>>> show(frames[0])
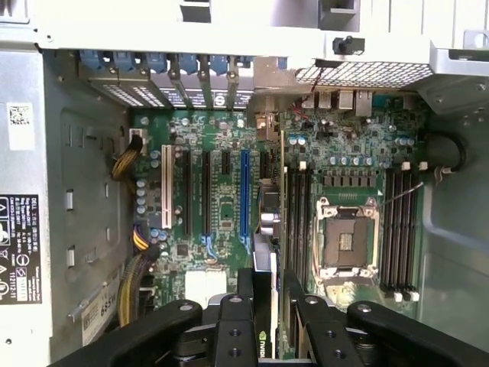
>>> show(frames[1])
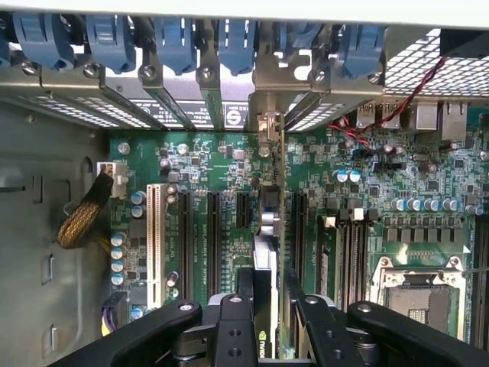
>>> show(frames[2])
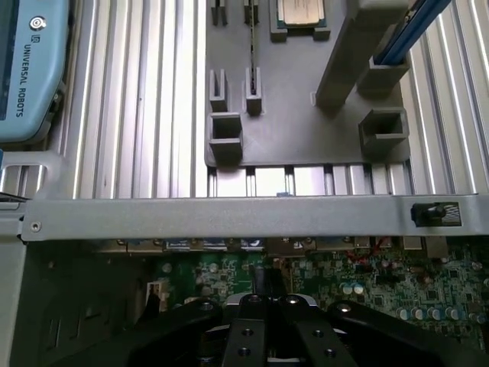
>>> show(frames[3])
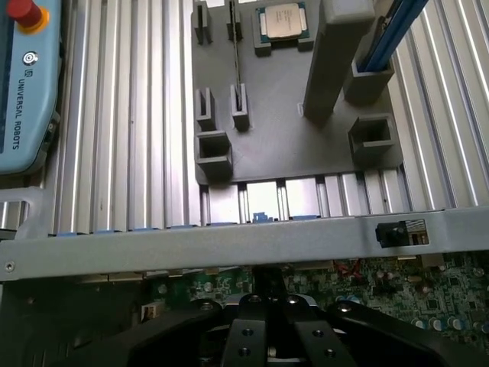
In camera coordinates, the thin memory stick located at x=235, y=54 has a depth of 31 centimetres.
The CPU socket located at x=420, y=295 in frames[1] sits 23 centimetres from the camera.
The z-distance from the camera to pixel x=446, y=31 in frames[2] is 34 centimetres.
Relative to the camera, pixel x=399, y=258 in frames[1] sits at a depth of 23 centimetres.
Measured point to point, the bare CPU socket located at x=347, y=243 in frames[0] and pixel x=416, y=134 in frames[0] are 15 centimetres apart.
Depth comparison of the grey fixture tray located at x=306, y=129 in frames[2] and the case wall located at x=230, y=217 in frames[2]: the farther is the grey fixture tray.
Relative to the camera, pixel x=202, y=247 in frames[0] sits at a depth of 33 centimetres.
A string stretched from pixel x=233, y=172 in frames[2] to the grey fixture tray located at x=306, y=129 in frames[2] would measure 9 centimetres.
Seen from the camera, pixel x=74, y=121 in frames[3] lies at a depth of 34 centimetres.
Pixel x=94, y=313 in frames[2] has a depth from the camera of 18 centimetres.
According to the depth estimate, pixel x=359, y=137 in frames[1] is 20 centimetres from the camera.
